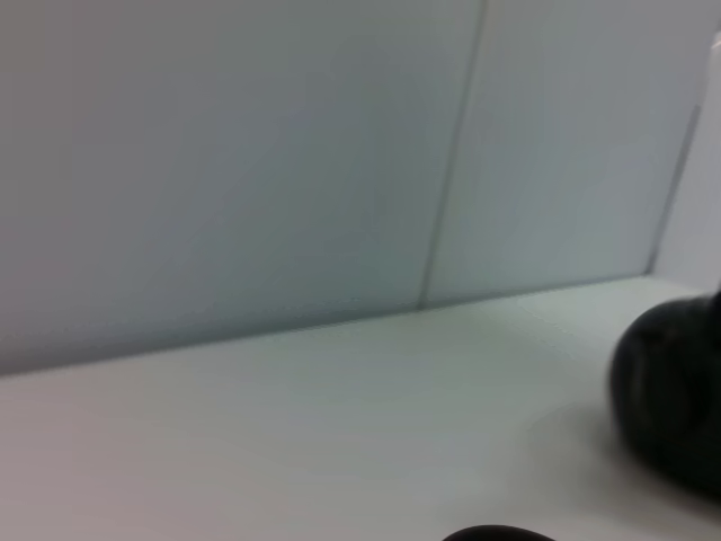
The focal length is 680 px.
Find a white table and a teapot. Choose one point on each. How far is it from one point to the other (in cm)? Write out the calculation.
White table: pixel (282, 440), depth ≈ 34.7 cm
Teapot: pixel (669, 393), depth ≈ 33.8 cm
Offset across the image ≈ 19.2 cm
Depth offset = 34.7 − 33.8 = 0.9 cm
Straight-line distance = √(offset across the image² + depth offset²) = √(19.2² + 0.9²) = 19.2 cm
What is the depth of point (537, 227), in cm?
66.0
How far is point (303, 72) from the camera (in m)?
0.435
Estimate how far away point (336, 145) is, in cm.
46.9
